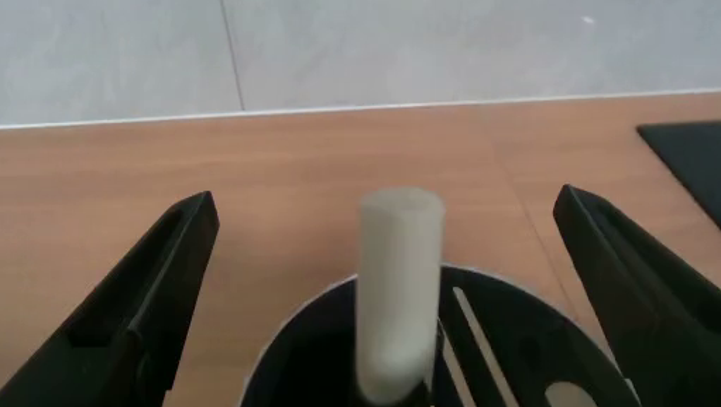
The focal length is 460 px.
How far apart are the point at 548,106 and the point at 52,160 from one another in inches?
25.75

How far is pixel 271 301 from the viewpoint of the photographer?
42.2cm

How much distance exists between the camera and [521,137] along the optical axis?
62.7 centimetres

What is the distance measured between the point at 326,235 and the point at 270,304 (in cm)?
9.8

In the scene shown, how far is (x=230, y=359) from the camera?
0.379m

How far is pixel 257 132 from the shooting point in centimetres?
60.0

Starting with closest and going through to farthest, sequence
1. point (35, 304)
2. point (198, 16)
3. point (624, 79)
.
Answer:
point (35, 304) → point (198, 16) → point (624, 79)

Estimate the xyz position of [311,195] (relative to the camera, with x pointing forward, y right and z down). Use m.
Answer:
(0.523, -0.056, -0.009)

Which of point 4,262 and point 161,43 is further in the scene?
point 161,43

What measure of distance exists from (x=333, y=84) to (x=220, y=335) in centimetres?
37.1

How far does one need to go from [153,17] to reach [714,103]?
0.782m

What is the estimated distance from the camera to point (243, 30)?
1.841 ft

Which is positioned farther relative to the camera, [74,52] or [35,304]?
[74,52]

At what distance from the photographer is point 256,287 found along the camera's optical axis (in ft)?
1.417

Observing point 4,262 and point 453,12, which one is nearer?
point 4,262

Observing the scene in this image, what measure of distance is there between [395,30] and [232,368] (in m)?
0.436

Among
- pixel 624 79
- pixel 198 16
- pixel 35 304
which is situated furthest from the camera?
pixel 624 79

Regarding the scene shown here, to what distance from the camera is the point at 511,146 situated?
0.612 meters

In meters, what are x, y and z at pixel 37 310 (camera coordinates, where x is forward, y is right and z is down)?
(0.396, -0.285, 0.094)

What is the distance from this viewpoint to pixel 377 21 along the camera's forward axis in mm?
572

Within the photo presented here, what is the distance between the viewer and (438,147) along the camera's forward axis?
1.971ft

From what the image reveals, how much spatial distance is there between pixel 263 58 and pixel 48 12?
0.241m

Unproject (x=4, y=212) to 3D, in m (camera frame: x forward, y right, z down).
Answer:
(0.471, -0.370, 0.009)
